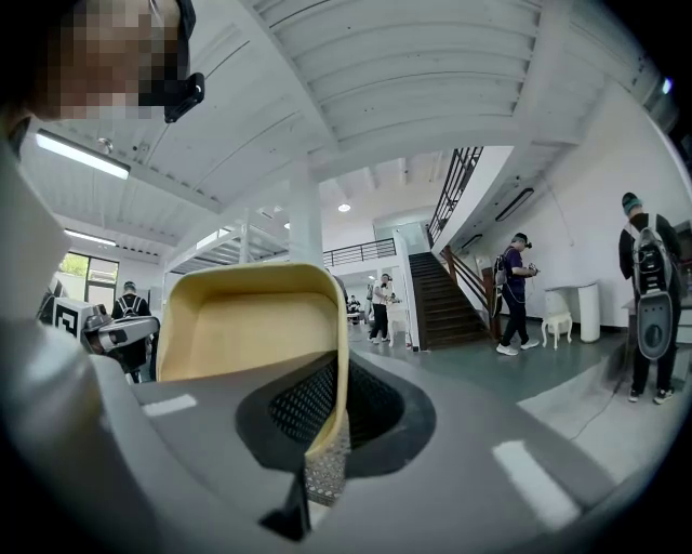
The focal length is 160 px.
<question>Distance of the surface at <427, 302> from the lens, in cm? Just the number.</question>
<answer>358.1</answer>
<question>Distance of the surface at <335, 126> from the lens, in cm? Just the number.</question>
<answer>122.2</answer>
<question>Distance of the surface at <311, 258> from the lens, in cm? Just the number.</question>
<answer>133.3</answer>
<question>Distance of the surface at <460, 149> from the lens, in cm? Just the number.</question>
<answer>233.8</answer>
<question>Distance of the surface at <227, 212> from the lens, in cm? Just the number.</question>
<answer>193.5</answer>
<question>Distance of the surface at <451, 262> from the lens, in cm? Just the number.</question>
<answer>413.7</answer>
